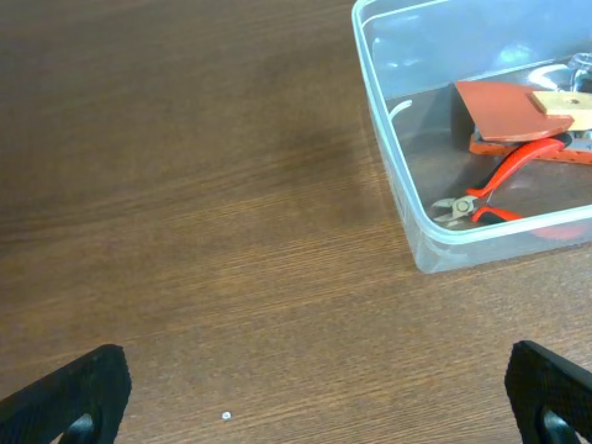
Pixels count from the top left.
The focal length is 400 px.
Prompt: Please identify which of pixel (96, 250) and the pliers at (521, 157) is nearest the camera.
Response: The pliers at (521, 157).

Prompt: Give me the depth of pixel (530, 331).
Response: 255mm.

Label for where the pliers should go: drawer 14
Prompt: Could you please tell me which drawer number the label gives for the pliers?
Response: Drawer 14.

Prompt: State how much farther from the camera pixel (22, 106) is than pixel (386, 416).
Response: 178mm.

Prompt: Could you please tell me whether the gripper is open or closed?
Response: It is open.

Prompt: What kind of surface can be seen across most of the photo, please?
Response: A brown wood-grain surface.

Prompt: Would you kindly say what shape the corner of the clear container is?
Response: Rounded.

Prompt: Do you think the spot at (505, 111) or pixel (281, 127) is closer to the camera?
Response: The spot at (505, 111).

